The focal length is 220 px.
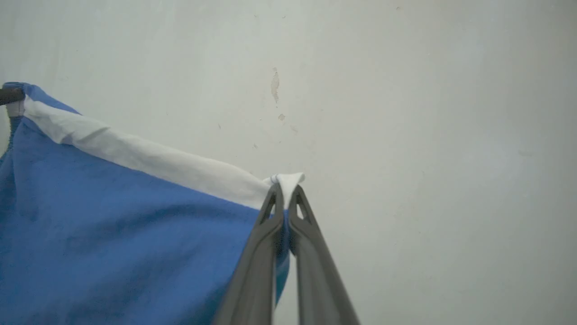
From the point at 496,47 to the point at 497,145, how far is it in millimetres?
187

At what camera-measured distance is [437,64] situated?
0.451 m

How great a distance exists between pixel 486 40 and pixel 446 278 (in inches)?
18.65

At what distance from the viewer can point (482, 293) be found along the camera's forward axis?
0.409 metres

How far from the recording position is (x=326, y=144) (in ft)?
1.728

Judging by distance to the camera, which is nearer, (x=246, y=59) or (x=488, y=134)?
(x=488, y=134)

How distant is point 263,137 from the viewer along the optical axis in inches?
22.95

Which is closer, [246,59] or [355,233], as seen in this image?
[355,233]

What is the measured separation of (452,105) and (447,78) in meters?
0.057

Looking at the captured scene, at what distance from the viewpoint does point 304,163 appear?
21.38 inches

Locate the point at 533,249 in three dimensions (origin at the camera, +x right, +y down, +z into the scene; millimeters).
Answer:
(455, 163, 383)

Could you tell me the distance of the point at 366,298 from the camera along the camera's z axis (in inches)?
18.94

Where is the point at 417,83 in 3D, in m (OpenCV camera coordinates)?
(0.276, -0.166, 0.465)

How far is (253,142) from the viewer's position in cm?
59.1

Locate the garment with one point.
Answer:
(112,216)

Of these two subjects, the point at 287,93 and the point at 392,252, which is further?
the point at 287,93

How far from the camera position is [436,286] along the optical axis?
1.436 ft

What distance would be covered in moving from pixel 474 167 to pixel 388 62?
0.914ft
